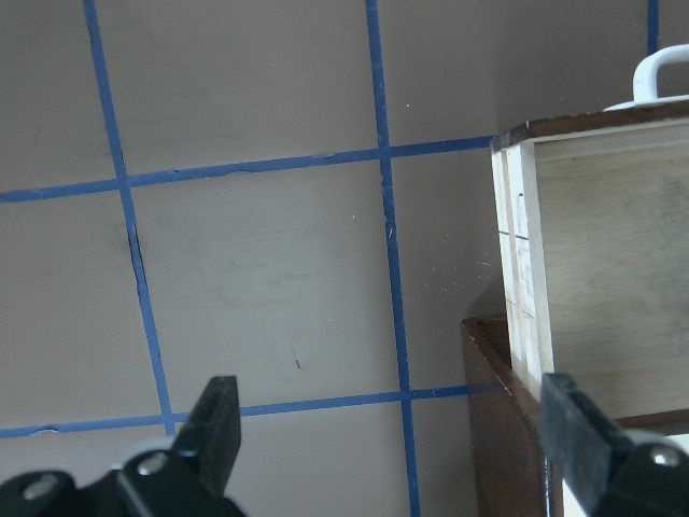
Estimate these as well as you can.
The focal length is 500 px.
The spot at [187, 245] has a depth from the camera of 46.4 centimetres.
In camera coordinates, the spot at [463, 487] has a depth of 51.2 centimetres.
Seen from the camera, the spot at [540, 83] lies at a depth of 43.7 centimetres.
